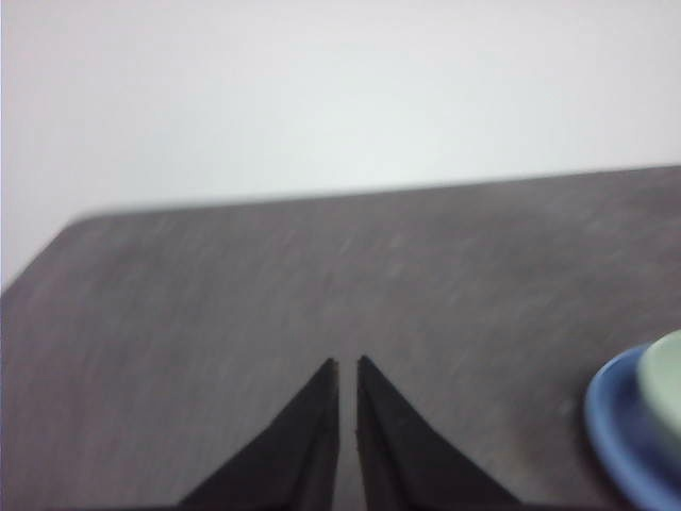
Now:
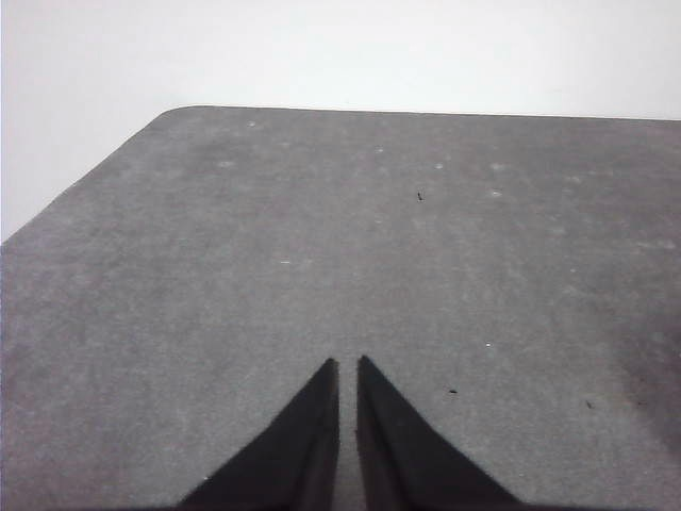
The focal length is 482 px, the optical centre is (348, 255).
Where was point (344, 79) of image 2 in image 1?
[246, 172]
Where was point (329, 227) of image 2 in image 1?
[244, 327]
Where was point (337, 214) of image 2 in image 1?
[252, 312]
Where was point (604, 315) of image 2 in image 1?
[498, 375]
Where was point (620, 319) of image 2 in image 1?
[512, 377]
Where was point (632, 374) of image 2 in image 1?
[526, 430]
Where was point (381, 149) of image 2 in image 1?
[289, 236]
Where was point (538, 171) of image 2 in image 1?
[432, 239]
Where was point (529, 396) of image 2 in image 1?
hidden
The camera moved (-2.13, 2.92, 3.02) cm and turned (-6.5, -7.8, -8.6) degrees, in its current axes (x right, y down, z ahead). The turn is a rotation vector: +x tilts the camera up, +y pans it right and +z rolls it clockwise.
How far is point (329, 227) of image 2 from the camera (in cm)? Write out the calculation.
Match in image 1: (244, 327)
Lens distortion: small
Without the rotation = (244, 327) rotated by (6.5, 7.8, 8.6) degrees = (306, 260)
Parallax in y = 260 - 227 = 33 px
Pixels from centre = 260 - 255 = 5 px
Depth = (focal length * move down - pixels from centre * move ahead) / parallax = (482 * 2.92 - 5 * 3.02) / 33 = (1407.44 - 15.1) / 33 = 1392.34 / 33 = 42.2 cm
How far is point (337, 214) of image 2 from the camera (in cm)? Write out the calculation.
Match in image 1: (252, 312)
Lens distortion: small
Without the rotation = (252, 312) rotated by (6.5, 7.8, 8.6) degrees = (316, 247)
Parallax in y = 247 - 214 = 33 px
Pixels from centre = 247 - 255 = -8 px
Depth = (focal length * move down - pixels from centre * move ahead) / parallax = (482 * 2.92 - (-8) * 3.02) / 33 = (1407.44 - (-24.16)) / 33 = 1431.6 / 33 = 43.4 cm
